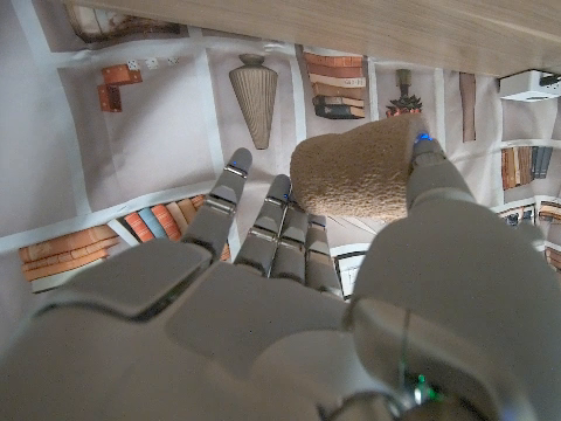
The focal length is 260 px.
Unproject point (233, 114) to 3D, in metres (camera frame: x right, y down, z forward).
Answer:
(-0.074, -0.147, 0.450)

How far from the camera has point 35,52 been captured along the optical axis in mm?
379

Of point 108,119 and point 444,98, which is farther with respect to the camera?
point 444,98

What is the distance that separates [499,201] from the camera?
646mm

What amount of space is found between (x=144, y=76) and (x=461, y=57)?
1.911ft

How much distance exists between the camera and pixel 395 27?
0.397 metres

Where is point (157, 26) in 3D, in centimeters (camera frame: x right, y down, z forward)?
(-17.0, -24.1, 40.4)

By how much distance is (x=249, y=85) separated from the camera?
17.45 inches

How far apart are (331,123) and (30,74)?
0.424m

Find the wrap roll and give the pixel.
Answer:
(361, 176)

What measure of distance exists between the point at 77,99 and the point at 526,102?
1005 mm

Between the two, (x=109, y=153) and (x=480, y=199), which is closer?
(x=109, y=153)

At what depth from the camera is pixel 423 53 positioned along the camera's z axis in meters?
0.484

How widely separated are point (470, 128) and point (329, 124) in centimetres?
39.6

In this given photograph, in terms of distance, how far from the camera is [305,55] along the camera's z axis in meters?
0.470

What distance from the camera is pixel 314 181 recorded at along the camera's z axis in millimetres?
130

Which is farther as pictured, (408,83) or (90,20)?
(408,83)

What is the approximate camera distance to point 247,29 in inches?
16.37
